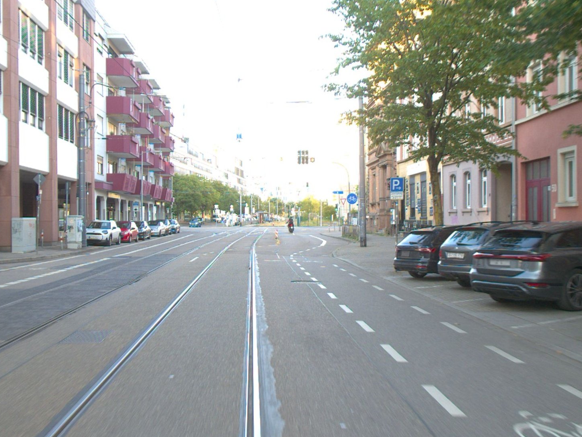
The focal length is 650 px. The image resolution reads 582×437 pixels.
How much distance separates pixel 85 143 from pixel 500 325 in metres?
29.9

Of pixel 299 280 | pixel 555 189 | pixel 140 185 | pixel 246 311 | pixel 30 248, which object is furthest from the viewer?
pixel 140 185

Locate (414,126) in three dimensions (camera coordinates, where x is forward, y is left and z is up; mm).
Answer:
(19155, -3635, 2580)

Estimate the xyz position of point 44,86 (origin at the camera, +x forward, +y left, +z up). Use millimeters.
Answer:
(34171, 13136, 6684)

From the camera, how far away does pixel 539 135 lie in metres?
24.2

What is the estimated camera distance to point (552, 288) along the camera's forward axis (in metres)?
11.1

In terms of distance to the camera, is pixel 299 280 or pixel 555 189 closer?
pixel 299 280

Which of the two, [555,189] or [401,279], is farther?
[555,189]

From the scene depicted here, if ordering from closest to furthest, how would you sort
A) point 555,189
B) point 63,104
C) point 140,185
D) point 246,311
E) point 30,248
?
point 246,311 → point 555,189 → point 30,248 → point 63,104 → point 140,185

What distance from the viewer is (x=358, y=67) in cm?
1815

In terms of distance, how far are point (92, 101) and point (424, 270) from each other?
108ft

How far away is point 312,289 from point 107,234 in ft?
88.7

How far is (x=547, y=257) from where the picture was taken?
437 inches

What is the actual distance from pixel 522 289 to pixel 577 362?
3943 millimetres

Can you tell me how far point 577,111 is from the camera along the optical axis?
70.6 feet

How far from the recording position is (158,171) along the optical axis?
221ft

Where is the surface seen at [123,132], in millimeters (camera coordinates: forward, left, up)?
(55156, 14339, 7023)

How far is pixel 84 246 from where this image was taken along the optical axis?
35.5 m

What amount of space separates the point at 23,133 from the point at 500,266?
84.7 feet

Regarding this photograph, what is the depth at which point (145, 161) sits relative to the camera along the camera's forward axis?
184ft

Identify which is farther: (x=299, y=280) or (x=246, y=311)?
(x=299, y=280)

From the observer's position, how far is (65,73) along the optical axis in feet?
129

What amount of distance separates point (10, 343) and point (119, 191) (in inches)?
1695
